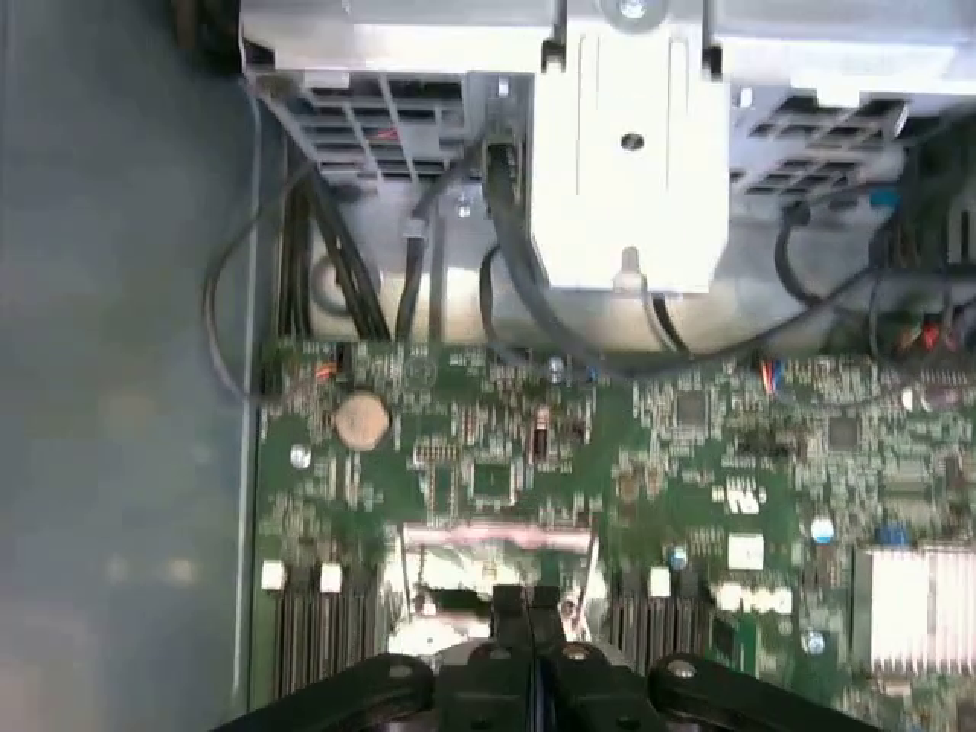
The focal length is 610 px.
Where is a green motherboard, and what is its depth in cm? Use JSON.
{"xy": [773, 532], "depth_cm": 22.6}
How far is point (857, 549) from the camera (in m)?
0.224
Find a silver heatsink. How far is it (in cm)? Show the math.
Pixel: (912, 626)
Edge pixels: (913, 551), (913, 673)
Apparent size = 673 - 551 = 122 px
Physical size ≈ 4.6 cm
Distance from the camera = focal length × physical size / apparent size = 610 × 4.6 / 122 = 23.0 cm
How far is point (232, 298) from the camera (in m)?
0.204
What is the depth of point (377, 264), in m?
0.243
